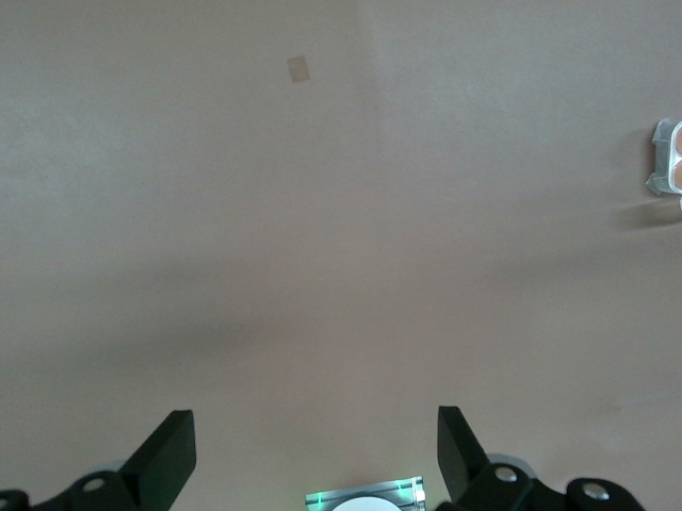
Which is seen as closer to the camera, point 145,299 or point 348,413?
point 145,299

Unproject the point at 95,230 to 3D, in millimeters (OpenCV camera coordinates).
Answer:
(-334, -40, 550)

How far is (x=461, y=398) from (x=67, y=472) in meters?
0.617

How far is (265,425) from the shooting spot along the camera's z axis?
24.90 inches

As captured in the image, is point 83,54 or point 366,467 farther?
point 366,467

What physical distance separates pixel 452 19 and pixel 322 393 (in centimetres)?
54.8

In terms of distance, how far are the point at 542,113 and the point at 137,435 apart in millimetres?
750

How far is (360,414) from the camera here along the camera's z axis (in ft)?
2.097

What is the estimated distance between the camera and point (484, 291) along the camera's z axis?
608 millimetres

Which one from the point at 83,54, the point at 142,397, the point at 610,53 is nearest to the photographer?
the point at 83,54

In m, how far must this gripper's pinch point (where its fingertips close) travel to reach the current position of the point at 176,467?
0.054

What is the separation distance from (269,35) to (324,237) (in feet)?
0.873

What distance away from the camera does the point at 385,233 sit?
1.898 feet

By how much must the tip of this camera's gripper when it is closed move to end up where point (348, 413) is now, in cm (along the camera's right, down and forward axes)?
(1.7, 17.5, 47.3)

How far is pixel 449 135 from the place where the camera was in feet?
1.820

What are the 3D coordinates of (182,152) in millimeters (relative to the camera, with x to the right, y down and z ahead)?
(-211, -140, 536)

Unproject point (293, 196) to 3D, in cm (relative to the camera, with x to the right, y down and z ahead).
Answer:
(-6.9, -8.6, 55.9)

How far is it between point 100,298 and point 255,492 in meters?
0.385

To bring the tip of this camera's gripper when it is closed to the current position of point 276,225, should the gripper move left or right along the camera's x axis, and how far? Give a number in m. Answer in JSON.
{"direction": "left", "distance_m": 0.082}

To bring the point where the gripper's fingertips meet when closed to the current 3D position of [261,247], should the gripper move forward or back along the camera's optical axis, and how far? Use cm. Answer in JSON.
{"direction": "forward", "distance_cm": 40.7}

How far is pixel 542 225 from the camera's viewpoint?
592 mm

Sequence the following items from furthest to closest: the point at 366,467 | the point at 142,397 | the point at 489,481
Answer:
1. the point at 366,467
2. the point at 142,397
3. the point at 489,481

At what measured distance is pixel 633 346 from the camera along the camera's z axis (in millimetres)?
646

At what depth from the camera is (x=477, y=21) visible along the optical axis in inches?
20.69

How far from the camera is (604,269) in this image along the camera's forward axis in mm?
613

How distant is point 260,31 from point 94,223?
331 millimetres

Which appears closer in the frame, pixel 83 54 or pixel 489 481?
pixel 489 481
